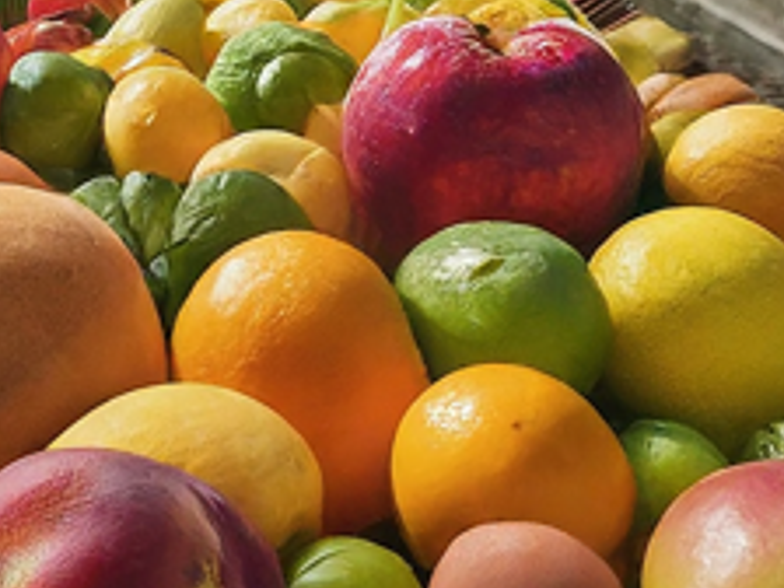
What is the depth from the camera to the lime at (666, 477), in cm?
30.8
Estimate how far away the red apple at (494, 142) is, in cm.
40.9
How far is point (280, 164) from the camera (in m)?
0.432
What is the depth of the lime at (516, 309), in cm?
34.0
